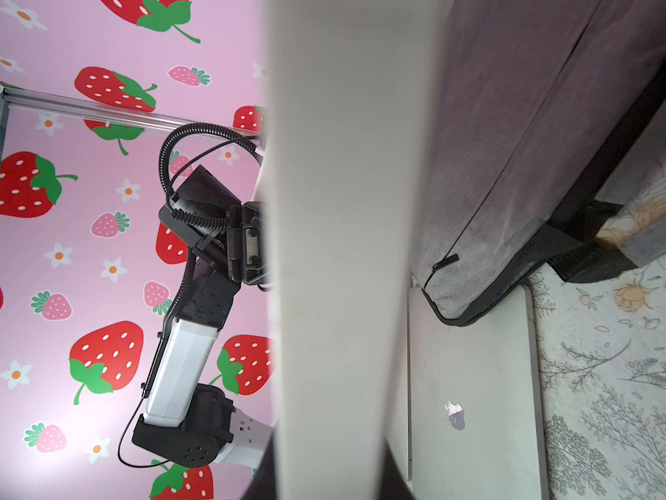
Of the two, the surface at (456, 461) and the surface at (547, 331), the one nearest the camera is the surface at (547, 331).
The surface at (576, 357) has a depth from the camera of 248 millimetres.
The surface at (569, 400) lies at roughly 252 millimetres from the camera.
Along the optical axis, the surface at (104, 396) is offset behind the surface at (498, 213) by 458 millimetres.
